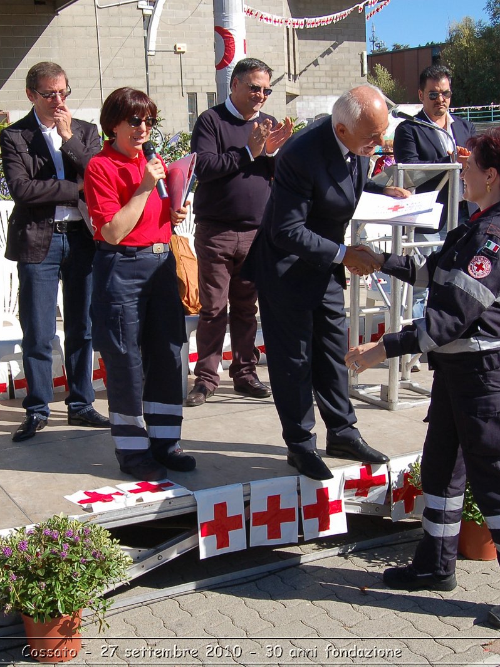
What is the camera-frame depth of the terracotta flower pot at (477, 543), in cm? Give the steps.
Edges: (473, 520), (473, 560)
Real size across the view ≈ 18.6 cm
Size in the image = 560 - 520 = 40 px
Focal length ≈ 830 px
Depth = focal length * real size / size in the image = 830 * 18.6 / 40 = 386.0 cm
